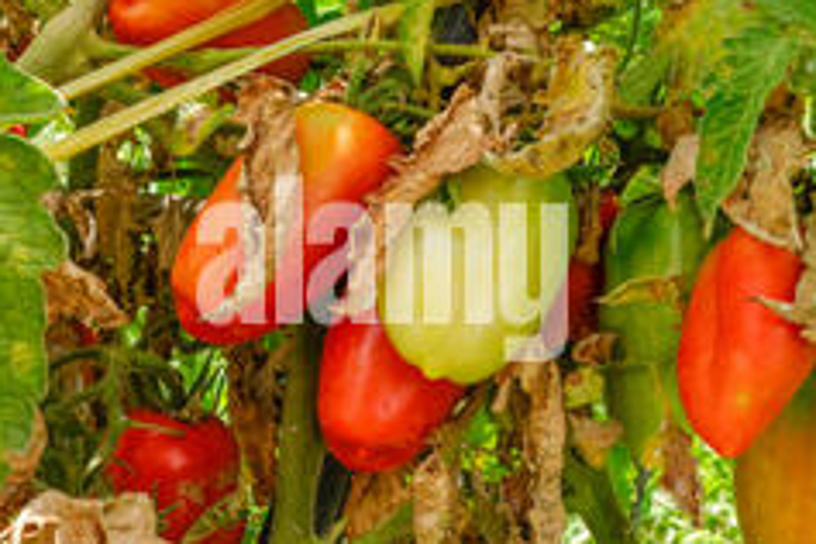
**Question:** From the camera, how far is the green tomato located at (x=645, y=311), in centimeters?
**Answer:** 65.0cm

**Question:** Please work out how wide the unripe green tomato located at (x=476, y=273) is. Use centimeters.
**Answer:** 4.6cm

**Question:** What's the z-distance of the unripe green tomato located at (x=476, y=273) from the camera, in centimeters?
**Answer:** 61.1cm

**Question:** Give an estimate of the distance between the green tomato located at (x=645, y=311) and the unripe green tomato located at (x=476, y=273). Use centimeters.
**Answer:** 6.5cm

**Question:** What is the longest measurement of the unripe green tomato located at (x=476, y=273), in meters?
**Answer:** 0.064m

